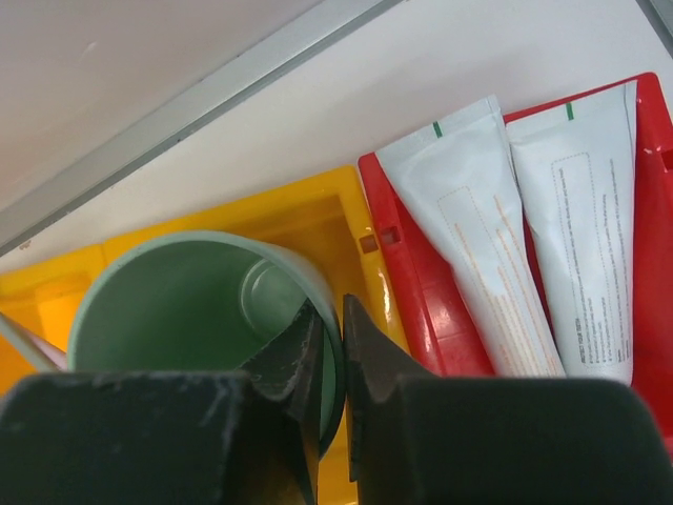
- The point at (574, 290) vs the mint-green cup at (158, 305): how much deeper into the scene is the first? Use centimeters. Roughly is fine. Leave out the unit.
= 3
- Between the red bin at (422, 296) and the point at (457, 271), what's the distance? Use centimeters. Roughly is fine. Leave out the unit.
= 2
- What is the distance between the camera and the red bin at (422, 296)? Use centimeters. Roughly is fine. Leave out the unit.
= 17
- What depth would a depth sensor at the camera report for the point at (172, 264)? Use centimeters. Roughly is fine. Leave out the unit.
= 15
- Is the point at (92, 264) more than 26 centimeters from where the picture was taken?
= no
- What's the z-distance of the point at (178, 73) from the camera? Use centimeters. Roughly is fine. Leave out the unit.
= 25
